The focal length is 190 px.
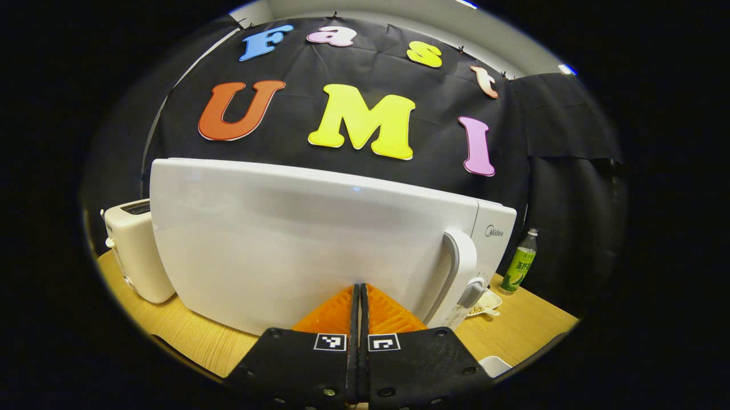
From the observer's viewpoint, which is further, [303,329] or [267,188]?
[267,188]

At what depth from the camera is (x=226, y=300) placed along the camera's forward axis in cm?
11.2

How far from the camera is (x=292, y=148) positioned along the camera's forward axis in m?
0.50

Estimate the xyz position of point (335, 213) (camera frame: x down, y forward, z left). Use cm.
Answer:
(0.4, 11.2, 1.7)

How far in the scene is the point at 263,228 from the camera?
0.349ft

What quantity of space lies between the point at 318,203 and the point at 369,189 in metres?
0.03

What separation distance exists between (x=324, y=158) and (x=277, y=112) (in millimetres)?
244

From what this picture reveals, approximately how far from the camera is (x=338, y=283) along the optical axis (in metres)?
0.12

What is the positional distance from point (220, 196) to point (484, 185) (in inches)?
30.11

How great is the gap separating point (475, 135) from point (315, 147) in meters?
0.61

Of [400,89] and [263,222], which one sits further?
[400,89]

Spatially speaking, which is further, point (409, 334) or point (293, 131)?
point (293, 131)

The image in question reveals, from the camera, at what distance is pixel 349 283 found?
125mm

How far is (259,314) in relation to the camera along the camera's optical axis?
120 mm

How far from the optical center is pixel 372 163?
0.55 m

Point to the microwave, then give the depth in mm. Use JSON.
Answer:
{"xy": [308, 245], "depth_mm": 114}

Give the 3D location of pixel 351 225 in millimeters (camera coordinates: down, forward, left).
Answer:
(12, 115, 7)

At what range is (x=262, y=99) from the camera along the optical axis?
17.36 inches
